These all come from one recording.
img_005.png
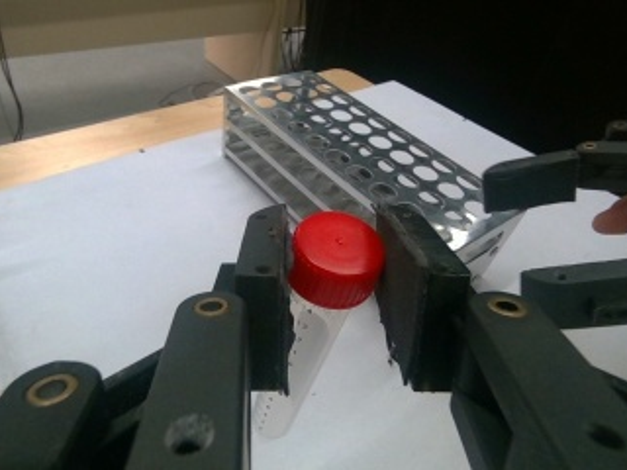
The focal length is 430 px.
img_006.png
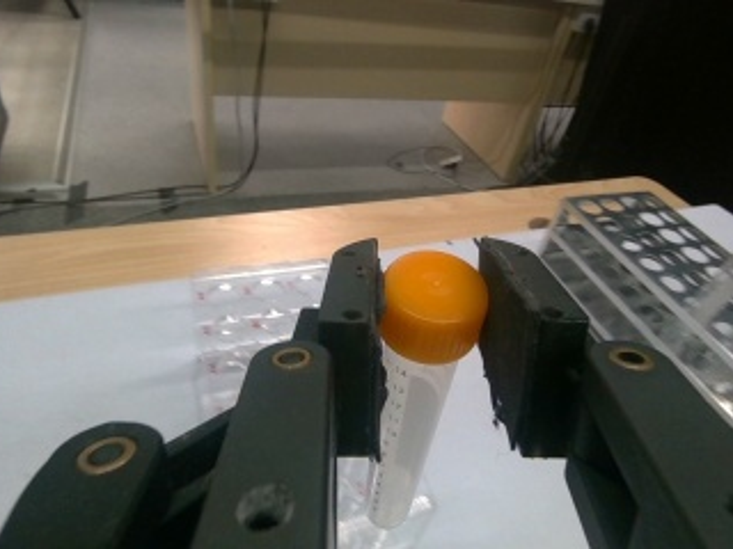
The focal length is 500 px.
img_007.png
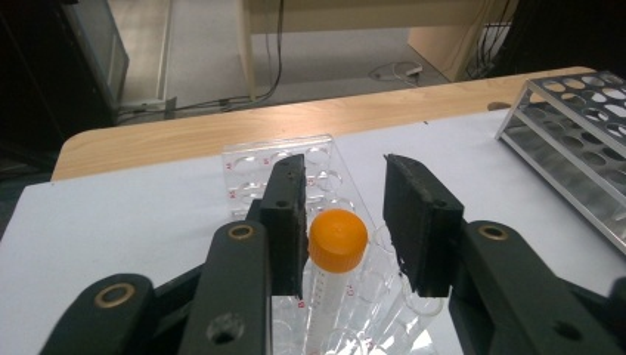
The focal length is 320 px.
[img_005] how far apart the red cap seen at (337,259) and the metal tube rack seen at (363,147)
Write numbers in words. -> Two hundred forty-eight millimetres
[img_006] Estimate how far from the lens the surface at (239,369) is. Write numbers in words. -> Two hundred thirty-four millimetres
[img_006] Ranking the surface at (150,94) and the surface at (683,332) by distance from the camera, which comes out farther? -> The surface at (150,94)
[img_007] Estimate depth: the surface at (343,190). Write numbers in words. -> Two hundred one millimetres
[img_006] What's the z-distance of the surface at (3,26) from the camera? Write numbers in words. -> Two thousand four hundred eighty-one millimetres
